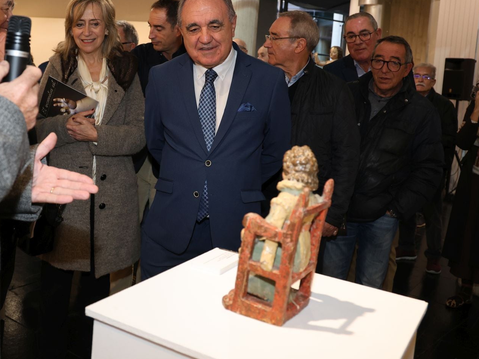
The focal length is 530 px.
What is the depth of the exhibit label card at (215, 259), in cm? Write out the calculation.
Opposite edges: (197, 257), (236, 266)
Real size ≈ 12.5 cm
Size in pixels = √((236 − 197)² + (266 − 257)²) = 40 px
Depth = focal length × real size / size in pixels = 530 × 12.5 / 40 = 165.6 cm
